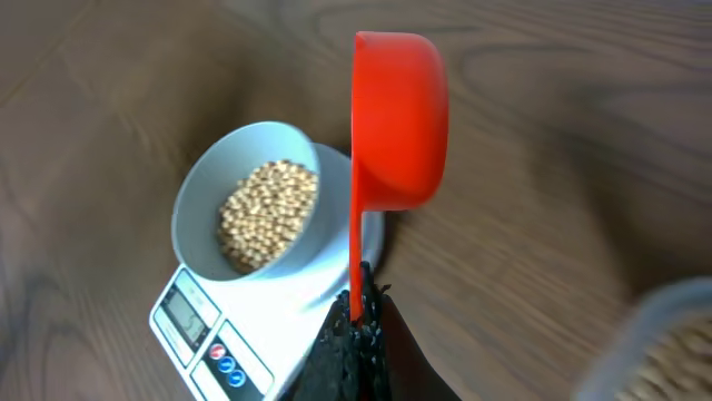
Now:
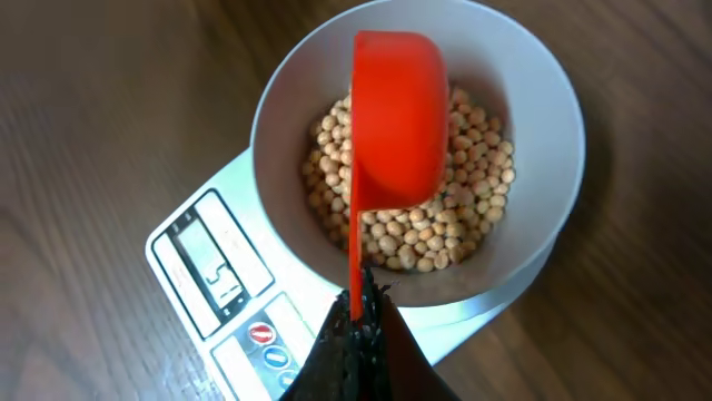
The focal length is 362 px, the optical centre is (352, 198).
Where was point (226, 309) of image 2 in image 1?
[196, 342]
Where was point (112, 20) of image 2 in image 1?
[130, 190]
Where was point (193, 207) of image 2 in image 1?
[174, 284]
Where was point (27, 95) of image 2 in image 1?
[84, 250]
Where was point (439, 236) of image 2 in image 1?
hidden
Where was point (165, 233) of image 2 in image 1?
[160, 305]
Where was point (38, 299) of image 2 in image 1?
[90, 379]
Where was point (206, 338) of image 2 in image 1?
[186, 366]
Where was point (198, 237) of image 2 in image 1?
[178, 302]
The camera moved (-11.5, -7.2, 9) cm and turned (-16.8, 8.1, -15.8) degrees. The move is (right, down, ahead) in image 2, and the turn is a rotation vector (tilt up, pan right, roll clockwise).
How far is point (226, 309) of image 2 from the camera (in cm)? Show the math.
In image 1: (196, 342)
Lens distortion: small
Without the rotation = (196, 342) rotated by (16.8, -8.1, 15.8) degrees = (121, 182)
Parallax in y = 182 - 309 = -127 px
Pixels from centre = 182 - 198 = -16 px
Depth = (focal length × move down - pixels from centre × move ahead) / parallax = (362 × (-7.2) - (-16) × 9) / (-127) = (-2606.4 - (-144)) / (-127) = -2462.4 / (-127) = 19.4 cm
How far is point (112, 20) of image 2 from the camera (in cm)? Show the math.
In image 1: (130, 190)
Lens distortion: small
Without the rotation = (130, 190) rotated by (16.8, -8.1, 15.8) degrees = (59, -9)
Parallax in x = 59 - 112 = -53 px
Pixels from centre = 59 - 352 = -293 px
Depth = (focal length × move right - pixels from centre × move ahead) / parallax = (362 × (-11.5) - (-293) × 9) / (-53) = (-4163 - (-2637)) / (-53) = -1526 / (-53) = 28.8 cm
